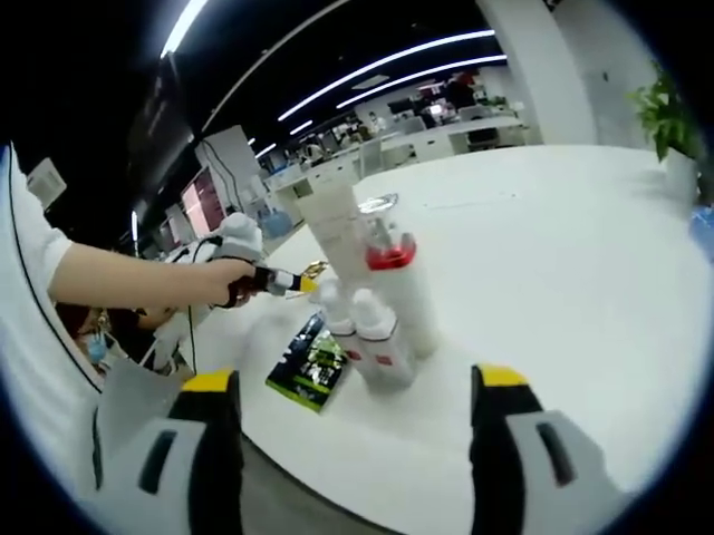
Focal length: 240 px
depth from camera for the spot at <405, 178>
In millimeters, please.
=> Around 855 mm.
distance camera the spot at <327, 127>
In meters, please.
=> Estimated at 4.879 m.
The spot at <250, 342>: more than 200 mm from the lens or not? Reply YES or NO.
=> YES
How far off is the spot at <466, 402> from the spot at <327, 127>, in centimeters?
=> Best guess: 588.8 cm.
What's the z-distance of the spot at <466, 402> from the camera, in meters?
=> Looks like 0.165 m.
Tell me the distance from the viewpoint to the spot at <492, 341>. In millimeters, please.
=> The depth is 204 mm.
